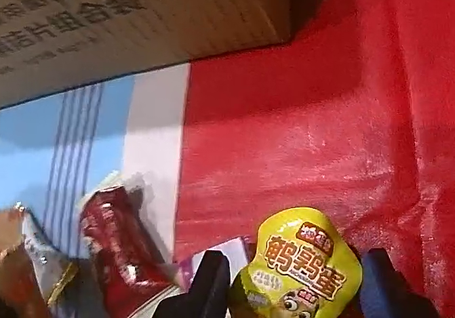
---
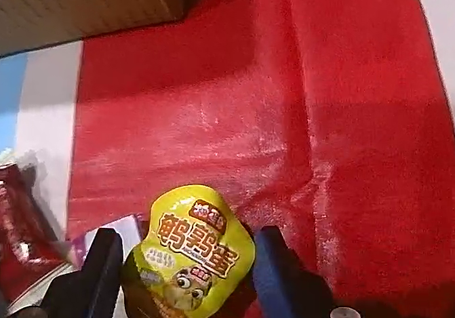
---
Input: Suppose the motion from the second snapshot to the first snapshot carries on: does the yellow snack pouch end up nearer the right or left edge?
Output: Right.
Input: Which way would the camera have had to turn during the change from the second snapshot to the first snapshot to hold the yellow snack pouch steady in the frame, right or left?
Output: Right.
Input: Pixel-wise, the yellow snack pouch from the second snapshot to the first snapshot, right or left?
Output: Right.
